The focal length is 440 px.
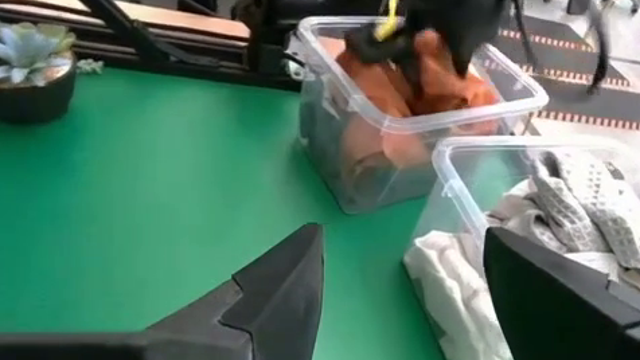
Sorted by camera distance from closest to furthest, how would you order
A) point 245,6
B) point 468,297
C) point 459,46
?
point 468,297 → point 459,46 → point 245,6

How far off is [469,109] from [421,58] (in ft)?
0.216

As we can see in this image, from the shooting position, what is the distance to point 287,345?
0.256 ft

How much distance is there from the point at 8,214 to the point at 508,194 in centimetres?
38.5

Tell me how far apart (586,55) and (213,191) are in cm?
382.0

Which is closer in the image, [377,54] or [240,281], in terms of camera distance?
[240,281]

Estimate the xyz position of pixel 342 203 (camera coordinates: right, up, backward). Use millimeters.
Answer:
(23, -23, -429)

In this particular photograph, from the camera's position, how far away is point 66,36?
418mm

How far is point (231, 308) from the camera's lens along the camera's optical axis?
0.066m

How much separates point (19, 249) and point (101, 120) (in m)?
0.157

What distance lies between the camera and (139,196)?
397mm

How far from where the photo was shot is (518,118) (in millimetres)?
406

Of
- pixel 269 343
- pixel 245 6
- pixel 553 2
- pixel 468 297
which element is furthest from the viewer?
pixel 553 2

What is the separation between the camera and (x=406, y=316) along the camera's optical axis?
364mm

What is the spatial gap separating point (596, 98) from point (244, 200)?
3129 millimetres

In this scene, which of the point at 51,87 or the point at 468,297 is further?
the point at 51,87

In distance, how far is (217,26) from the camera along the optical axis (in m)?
0.620

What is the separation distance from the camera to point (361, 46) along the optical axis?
401mm

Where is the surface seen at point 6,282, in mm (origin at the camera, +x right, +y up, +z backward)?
(-214, -70, -323)

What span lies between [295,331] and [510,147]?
291 mm

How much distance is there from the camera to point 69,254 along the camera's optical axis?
1.138ft

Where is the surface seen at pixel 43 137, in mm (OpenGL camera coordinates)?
(-249, 39, -421)

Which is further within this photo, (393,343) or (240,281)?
(393,343)
